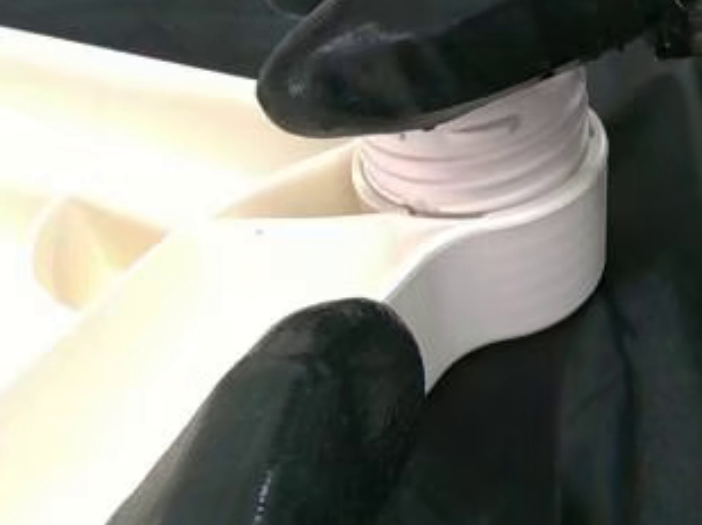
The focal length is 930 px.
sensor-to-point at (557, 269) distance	20 centimetres.
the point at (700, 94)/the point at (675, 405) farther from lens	The point at (700, 94).
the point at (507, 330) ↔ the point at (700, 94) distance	12 centimetres.
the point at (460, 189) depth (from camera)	19 centimetres.
